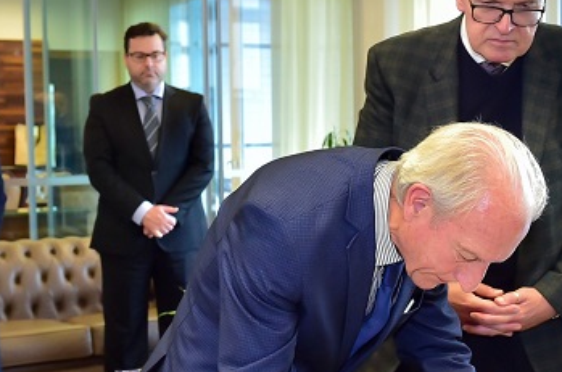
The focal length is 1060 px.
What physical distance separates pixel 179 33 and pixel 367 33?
1290 mm

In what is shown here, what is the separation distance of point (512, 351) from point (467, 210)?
795mm

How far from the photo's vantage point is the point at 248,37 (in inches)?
318

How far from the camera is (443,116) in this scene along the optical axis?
2130mm

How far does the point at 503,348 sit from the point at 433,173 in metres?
0.82

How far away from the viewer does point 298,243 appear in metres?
1.53

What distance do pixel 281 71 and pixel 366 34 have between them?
966mm

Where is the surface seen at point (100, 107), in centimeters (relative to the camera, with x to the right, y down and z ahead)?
(-83, -36, 494)

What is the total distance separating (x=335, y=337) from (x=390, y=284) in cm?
12

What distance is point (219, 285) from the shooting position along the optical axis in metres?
1.60

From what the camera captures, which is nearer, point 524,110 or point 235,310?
point 235,310

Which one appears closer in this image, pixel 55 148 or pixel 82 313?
pixel 82 313

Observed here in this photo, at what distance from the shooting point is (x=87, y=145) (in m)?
4.89

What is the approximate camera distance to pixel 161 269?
484 centimetres

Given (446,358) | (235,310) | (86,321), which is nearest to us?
(235,310)

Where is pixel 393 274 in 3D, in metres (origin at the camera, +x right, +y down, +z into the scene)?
(0.18, 0.14, 1.65)

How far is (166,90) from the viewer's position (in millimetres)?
5008

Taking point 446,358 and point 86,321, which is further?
point 86,321

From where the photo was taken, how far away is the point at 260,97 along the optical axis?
7954 mm

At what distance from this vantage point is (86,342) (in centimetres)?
533

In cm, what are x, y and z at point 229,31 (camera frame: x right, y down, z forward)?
(-39, -118, 818)

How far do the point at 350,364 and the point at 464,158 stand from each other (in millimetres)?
459

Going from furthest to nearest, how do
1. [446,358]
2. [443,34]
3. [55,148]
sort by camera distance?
1. [55,148]
2. [443,34]
3. [446,358]
